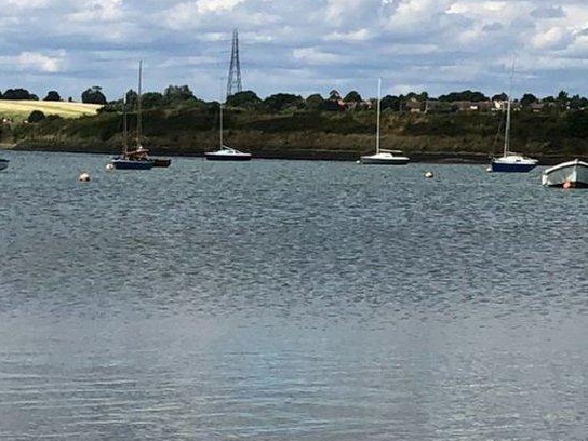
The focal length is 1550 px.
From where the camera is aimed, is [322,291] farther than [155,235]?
No

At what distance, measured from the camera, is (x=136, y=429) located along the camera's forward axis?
24.3m

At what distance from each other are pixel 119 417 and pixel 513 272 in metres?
31.5

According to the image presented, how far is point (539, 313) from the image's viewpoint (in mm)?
41483

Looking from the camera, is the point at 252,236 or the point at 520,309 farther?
the point at 252,236

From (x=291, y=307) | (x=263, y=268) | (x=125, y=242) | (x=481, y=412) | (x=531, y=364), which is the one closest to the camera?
(x=481, y=412)

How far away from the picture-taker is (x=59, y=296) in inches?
1728

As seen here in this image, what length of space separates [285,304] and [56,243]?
25515 millimetres

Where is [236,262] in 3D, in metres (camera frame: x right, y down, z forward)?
(-2.15, 1.54, 57.46)

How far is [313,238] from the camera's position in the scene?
72.1m

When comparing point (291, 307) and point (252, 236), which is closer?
point (291, 307)

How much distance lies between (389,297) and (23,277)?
12.6 metres

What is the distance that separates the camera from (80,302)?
140 feet

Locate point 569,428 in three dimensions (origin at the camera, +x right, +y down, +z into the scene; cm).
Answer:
(446, 337, 2516)

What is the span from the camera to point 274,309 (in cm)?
4125

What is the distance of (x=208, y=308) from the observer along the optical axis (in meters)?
41.3

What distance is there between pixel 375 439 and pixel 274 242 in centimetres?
4487

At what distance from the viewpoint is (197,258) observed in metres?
58.8

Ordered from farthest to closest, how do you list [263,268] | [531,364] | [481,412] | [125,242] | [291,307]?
1. [125,242]
2. [263,268]
3. [291,307]
4. [531,364]
5. [481,412]

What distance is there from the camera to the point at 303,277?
51310 millimetres

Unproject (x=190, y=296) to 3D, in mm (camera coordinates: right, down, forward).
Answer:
(-2956, 2182, 44372)

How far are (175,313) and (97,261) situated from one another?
1779cm

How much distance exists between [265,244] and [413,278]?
16.4 m
